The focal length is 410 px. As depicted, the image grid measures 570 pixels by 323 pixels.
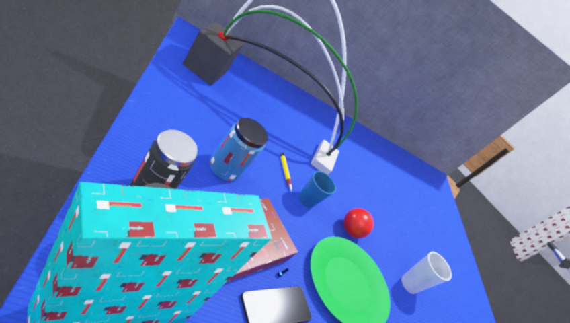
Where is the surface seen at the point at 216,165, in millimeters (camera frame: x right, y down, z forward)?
(-146, 9, 881)

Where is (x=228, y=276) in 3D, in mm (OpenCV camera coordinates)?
(-71, 146, 523)

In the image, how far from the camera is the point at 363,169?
1.262 m

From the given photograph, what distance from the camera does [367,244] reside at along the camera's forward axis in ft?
3.412

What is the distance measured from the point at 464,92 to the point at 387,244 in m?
0.597

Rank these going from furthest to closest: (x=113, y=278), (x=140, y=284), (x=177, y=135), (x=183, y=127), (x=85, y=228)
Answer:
(x=183, y=127), (x=177, y=135), (x=140, y=284), (x=113, y=278), (x=85, y=228)

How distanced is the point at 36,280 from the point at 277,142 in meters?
0.654

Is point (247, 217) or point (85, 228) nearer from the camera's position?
point (85, 228)

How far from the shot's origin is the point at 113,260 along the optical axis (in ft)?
1.308

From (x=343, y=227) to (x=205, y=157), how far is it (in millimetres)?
384

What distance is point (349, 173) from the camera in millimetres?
1201

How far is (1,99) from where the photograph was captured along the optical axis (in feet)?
5.536

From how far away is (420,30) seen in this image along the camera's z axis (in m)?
1.205

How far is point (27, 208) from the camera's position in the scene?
1477 millimetres

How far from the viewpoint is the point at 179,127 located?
927mm

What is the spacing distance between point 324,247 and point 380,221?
0.273 metres

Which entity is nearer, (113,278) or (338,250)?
(113,278)

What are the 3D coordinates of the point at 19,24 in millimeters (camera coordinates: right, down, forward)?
(-1289, -665, 1998)

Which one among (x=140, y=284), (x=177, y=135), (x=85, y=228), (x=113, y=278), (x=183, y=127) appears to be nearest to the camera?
(x=85, y=228)

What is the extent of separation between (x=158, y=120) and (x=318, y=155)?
1.435 ft

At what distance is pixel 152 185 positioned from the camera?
632 millimetres

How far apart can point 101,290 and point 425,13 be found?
3.594 ft

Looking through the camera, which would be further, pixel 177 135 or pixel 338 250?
pixel 338 250
